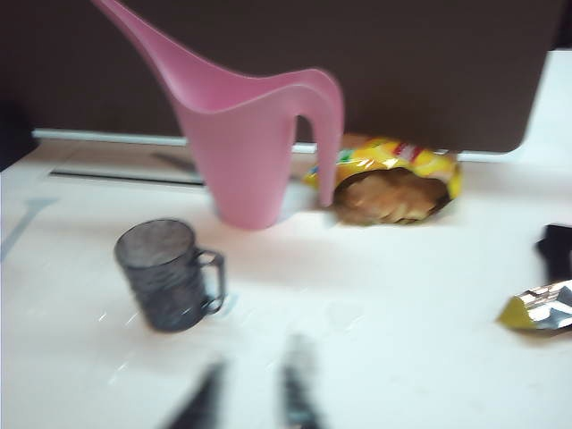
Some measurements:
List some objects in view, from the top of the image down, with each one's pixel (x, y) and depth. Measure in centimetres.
- black object: [458, 75], 58.5 cm
- pink watering can: [239, 130], 44.7 cm
- black object: [17, 140], 76.0 cm
- yellow snack bag: [382, 180], 57.5 cm
- black object: [162, 262], 40.6 cm
- silver foil wrapper: [550, 307], 39.5 cm

